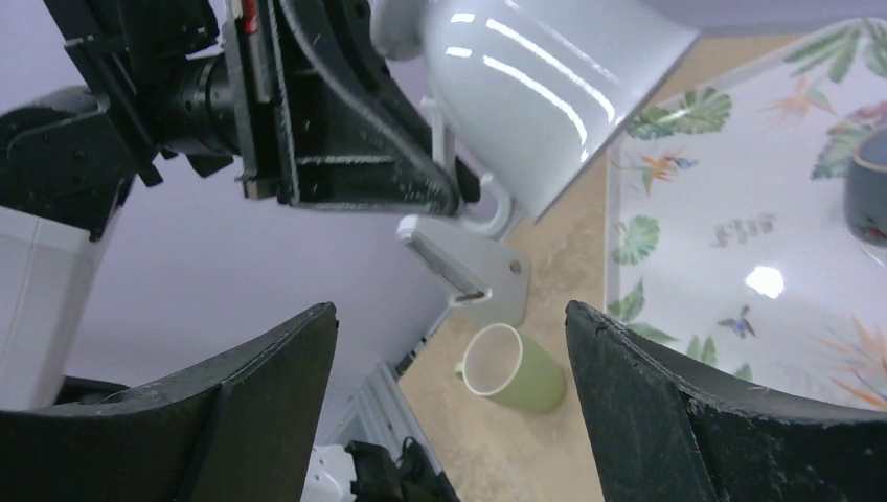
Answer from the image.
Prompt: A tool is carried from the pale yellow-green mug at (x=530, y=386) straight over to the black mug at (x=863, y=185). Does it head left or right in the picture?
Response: right

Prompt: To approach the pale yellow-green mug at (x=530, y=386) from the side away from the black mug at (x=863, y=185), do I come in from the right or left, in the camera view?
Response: left

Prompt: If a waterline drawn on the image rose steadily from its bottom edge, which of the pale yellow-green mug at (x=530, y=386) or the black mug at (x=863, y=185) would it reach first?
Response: the pale yellow-green mug

